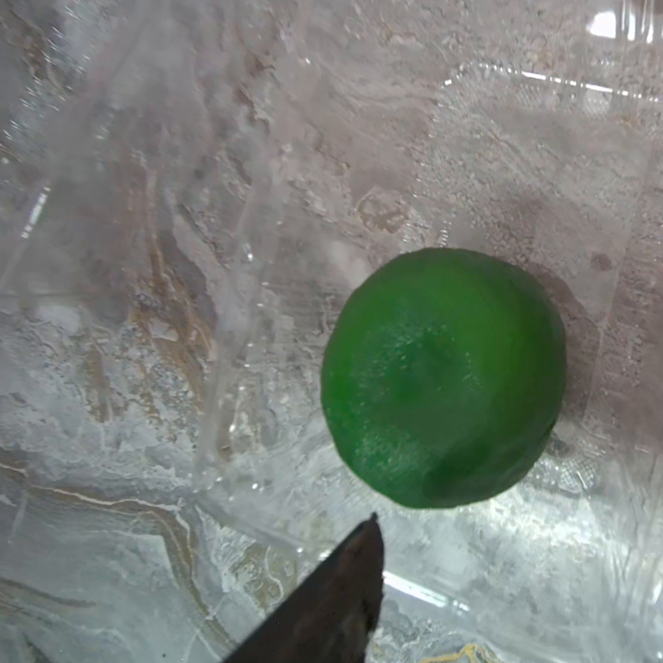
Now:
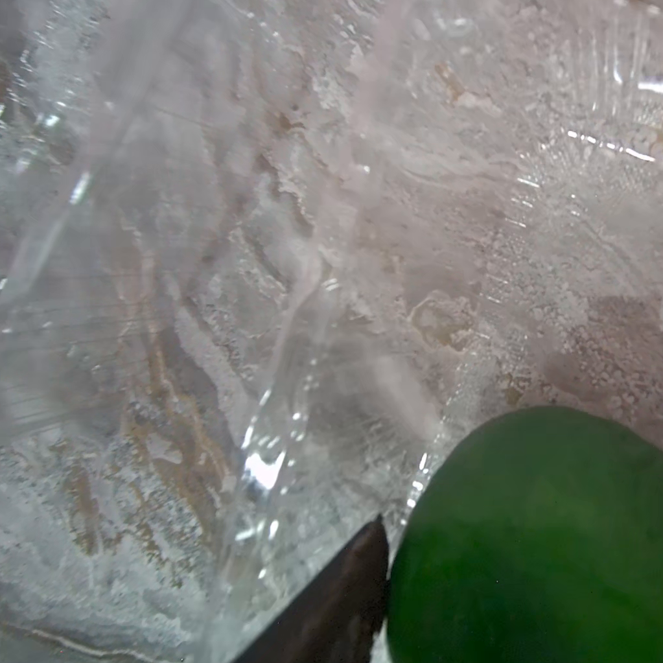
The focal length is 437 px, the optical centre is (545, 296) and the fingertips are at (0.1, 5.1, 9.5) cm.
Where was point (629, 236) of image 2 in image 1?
[519, 134]
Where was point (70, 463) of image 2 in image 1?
[87, 348]
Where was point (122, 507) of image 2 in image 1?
[129, 380]
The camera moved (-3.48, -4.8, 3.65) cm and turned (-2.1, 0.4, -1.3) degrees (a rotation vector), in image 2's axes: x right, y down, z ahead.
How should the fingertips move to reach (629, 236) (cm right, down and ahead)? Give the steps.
In image 1: (519, 134)
Lens distortion: small, but non-square pixels can throw off triangulation
Estimated depth: about 13.0 cm
Right of the camera = (x - centre x) * depth / focal length = (629 - 545) * 13.0 / 437 = 2.5 cm
Down from the camera = (y - centre y) * depth / focal length = (236 - 296) * 13.0 / 437 = -1.8 cm
From the fingertips = (right, down, depth) - fingertips = (2.5, -1.8, 13.0) - (0.1, 5.1, 9.5) = (2.4, -6.9, 3.5) cm
Between the fingers? no
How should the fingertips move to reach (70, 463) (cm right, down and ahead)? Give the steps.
In image 1: (87, 348)
Lens distortion: small
Without the rotation = (87, 348) rotated by (2.1, -0.4, 1.3) degrees = (81, 322)
Parallax in y = 322 - 463 = -141 px
Pixels from centre = 322 - 296 = 26 px
Depth = (focal length * move down - pixels from centre * move ahead) / parallax = (437 * (-4.8) - 26 * 3.65) / (-141) = (-2097.6 - 94.9) / (-141) = -2192.5 / (-141) = 15.5 cm
Right of the camera: about -16.9 cm
Down from the camera: about 5.6 cm
From the fingertips = (right, down, depth) - fingertips = (-16.9, 5.6, 15.5) - (0.1, 5.1, 9.5) = (-17.0, 0.5, 6.0) cm
Between the fingers? no
